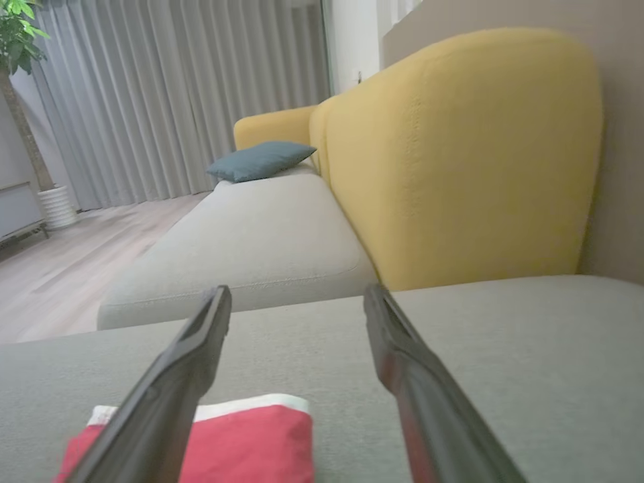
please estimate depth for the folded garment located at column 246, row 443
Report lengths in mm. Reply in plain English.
Roughly 172 mm.
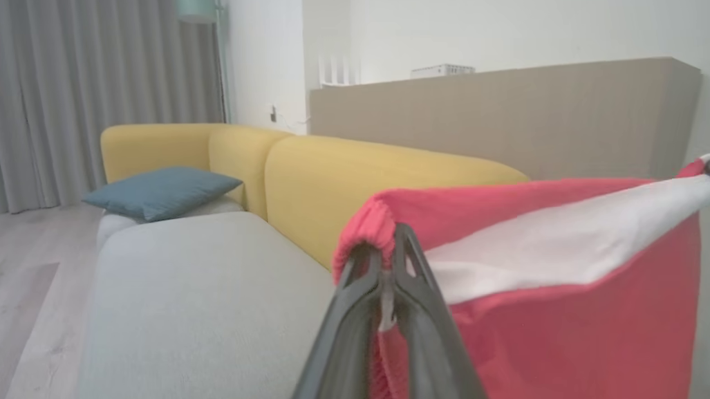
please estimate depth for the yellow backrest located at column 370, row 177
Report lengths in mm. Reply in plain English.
Roughly 846 mm.
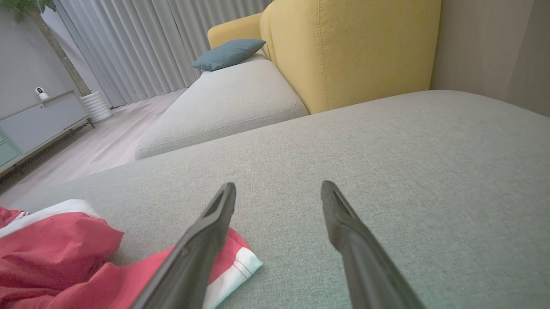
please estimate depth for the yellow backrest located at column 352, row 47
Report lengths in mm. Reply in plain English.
Roughly 471 mm.
